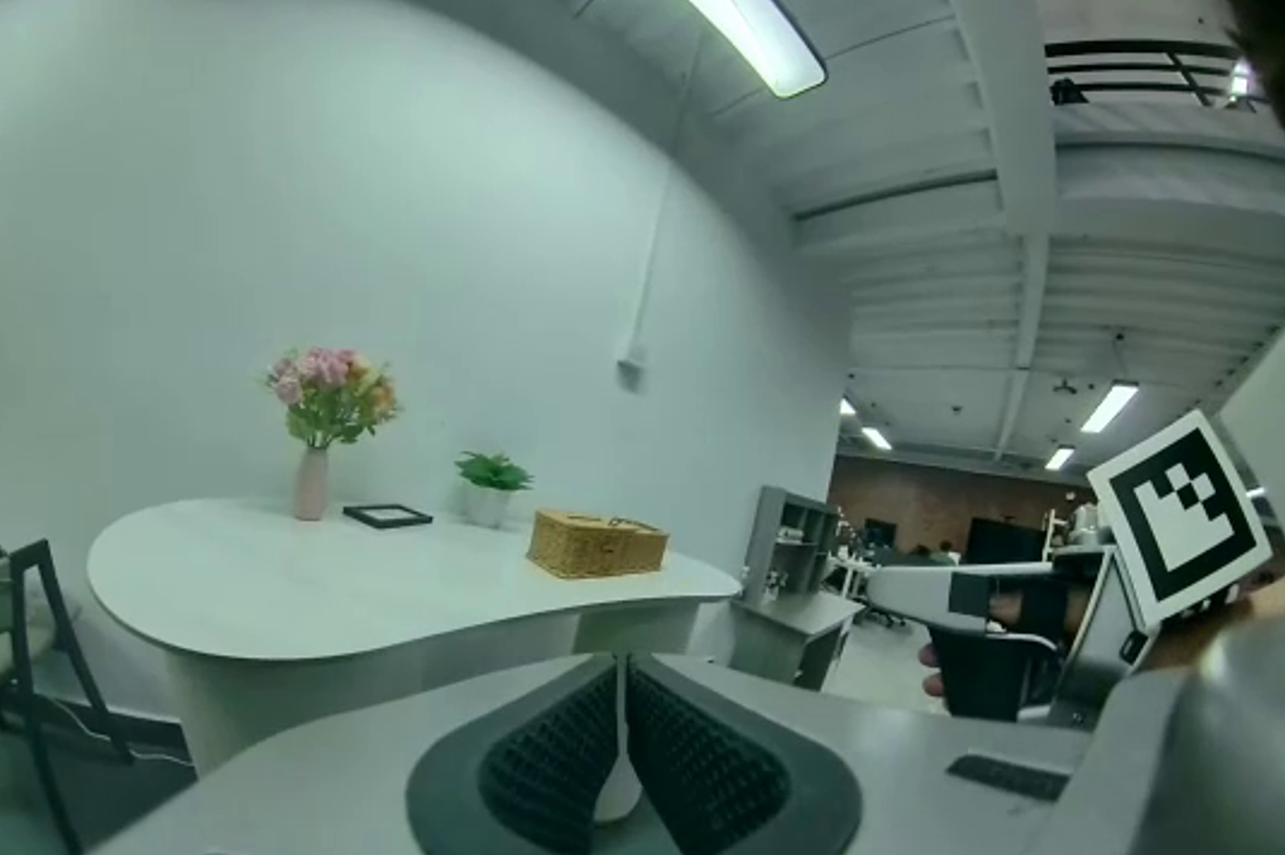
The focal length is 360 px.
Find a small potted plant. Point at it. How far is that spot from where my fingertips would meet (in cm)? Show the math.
Where the fingertips would meet: pixel (646, 646), depth ≈ 11.0 cm
Small potted plant: pixel (491, 476), depth ≈ 83.3 cm
Forward = object depth − fingertip depth = 83.3 − 11.0 = 72.3 cm
Right of the fingertips ≈ -31.8 cm
Down from the fingertips ≈ -6.0 cm
Total distance = √(forward² + right² + down²) = √(72.3² + (-31.8)² + (-6.0)²) = 79.2 cm
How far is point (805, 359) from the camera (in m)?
2.072
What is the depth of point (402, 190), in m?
0.684
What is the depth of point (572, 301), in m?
1.046
